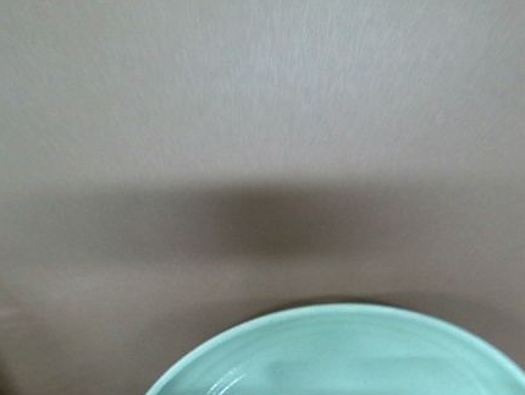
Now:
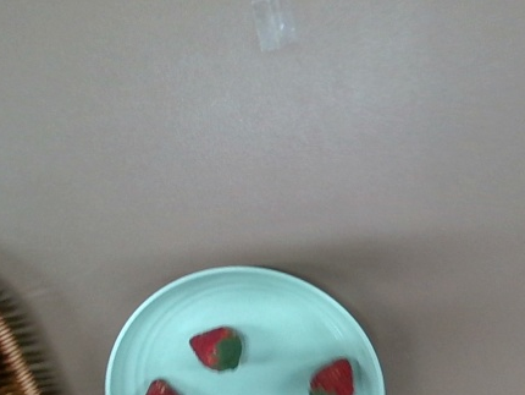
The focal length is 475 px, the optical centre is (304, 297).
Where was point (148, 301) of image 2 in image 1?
[191, 351]
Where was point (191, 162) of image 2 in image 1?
[281, 105]
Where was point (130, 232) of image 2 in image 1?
[160, 225]
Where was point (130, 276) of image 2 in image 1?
[155, 298]
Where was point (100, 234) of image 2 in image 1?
[108, 223]
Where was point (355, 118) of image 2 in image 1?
out of view
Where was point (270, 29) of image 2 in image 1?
out of view
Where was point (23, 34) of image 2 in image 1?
out of view
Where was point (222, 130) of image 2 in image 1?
[346, 50]
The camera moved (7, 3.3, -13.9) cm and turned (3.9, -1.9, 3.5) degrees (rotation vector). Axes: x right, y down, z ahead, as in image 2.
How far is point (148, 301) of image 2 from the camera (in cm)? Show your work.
Match in image 1: (191, 351)
Lens distortion: small
With the camera's turn undone = (191, 351) rotated by (-3.9, 1.9, -3.5) degrees = (211, 390)
Disparity in y = 390 − 301 = 89 px
Pixels from centre = 390 − 297 = 93 px
Depth = (focal length × move down − pixels from centre × move ahead) ÷ disparity = (475 × 3.3 − 93 × (-13.9)) ÷ 89 = (1567.5 − (-1292.7)) ÷ 89 = 2860.2 ÷ 89 = 32.1 cm
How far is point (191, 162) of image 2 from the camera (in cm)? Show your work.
Match in image 1: (281, 105)
Lens distortion: small
With the camera's turn undone = (281, 105) rotated by (-3.9, 1.9, -3.5) degrees = (287, 143)
Disparity in x = 287 − 191 = 96 px
Pixels from centre = 287 − 304 = -17 px
Depth = (focal length × move right − pixels from centre × move ahead) ÷ disparity = (475 × 7 − (-17) × (-13.9)) ÷ 96 = (3325 − 236.3) ÷ 96 = 3088.7 ÷ 96 = 32.2 cm
